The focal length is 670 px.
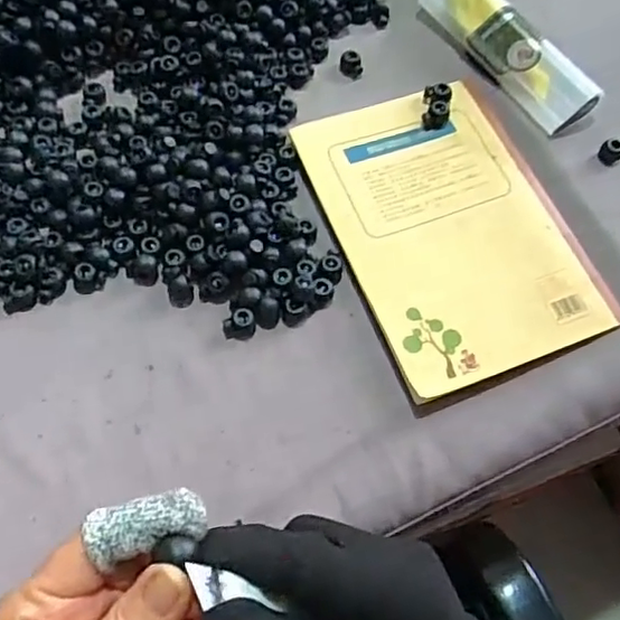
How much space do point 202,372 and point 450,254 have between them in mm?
198

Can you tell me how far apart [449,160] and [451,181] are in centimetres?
1.8

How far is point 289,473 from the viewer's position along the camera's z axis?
368 millimetres

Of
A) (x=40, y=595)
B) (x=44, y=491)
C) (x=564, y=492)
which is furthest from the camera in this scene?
(x=564, y=492)

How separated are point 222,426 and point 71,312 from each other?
0.116 meters

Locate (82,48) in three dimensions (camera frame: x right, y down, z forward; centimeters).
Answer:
(-16.2, -18.6, 46.6)

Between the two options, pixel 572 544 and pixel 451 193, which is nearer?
pixel 451 193

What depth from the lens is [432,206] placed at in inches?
17.25

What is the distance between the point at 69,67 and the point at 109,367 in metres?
0.225

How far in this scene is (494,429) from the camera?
38.5 centimetres

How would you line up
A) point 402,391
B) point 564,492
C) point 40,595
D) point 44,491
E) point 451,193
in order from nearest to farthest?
point 40,595
point 44,491
point 402,391
point 451,193
point 564,492

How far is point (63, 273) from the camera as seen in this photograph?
15.80 inches

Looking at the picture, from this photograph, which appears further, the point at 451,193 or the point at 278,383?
the point at 451,193

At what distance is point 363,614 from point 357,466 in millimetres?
142

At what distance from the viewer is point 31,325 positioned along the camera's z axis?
0.396 meters

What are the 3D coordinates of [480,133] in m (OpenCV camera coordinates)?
(0.120, -0.124, 0.464)

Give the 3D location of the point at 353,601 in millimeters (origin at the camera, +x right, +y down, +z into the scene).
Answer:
(15, 99, 232)

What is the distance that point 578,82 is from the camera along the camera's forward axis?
1.503 ft

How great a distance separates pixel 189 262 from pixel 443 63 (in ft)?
0.814

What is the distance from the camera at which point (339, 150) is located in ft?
1.486

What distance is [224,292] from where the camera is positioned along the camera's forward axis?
1.329 feet

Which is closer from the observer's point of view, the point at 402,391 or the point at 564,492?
the point at 402,391

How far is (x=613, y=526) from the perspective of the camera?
90.8cm
